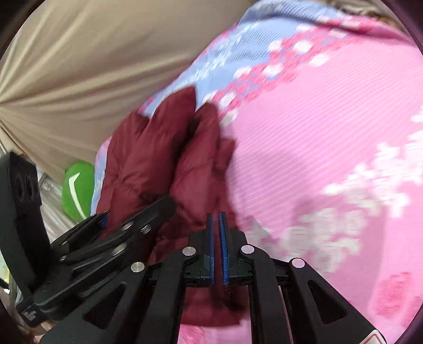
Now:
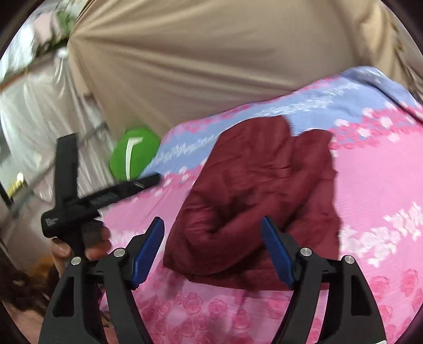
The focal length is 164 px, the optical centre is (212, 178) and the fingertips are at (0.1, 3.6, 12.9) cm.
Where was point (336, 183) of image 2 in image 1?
[235, 156]
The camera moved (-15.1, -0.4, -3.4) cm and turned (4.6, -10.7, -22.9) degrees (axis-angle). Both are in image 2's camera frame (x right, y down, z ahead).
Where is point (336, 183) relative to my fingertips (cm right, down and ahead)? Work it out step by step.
Match in image 1: (235, 156)
Lens distortion: too large to triangulate
Depth by eye ≈ 24.4 cm
Right of the camera ≈ 23.5 cm
Down from the camera ≈ 0.9 cm
Offset = (right, down, depth) - fingertips = (23.5, 0.9, 24.4) - (0.1, 3.6, 12.9) = (23.4, -2.7, 11.5) cm
Would closing now pinch that exact spot? no
